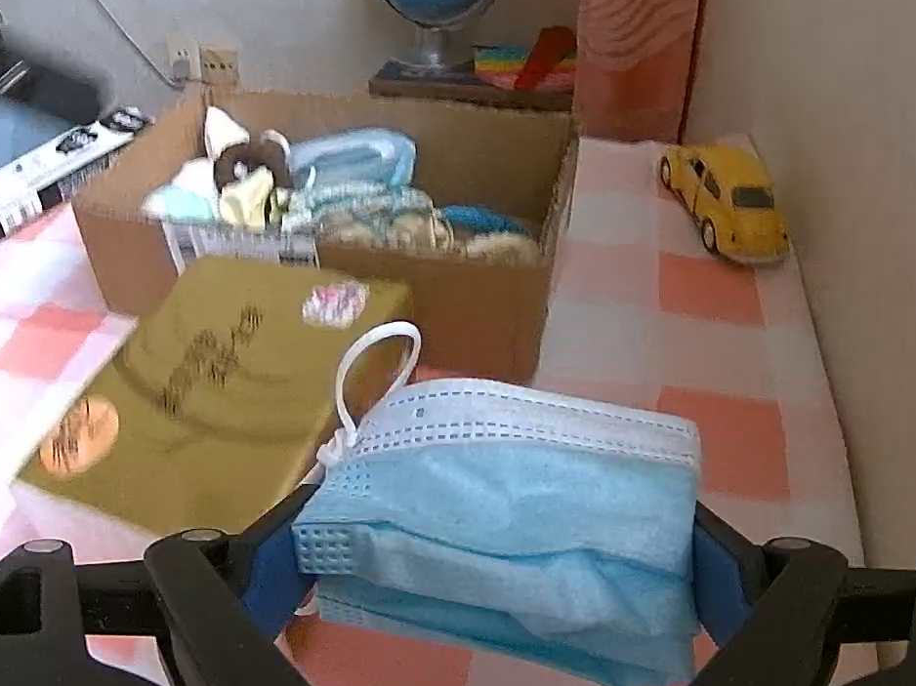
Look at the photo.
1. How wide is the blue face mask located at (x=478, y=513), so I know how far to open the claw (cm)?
6.6 centimetres
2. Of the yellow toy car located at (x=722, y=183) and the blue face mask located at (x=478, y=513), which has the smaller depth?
The blue face mask
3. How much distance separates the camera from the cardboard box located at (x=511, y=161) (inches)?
15.2 inches
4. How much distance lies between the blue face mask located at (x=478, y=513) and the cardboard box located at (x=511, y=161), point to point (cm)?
29.4 centimetres
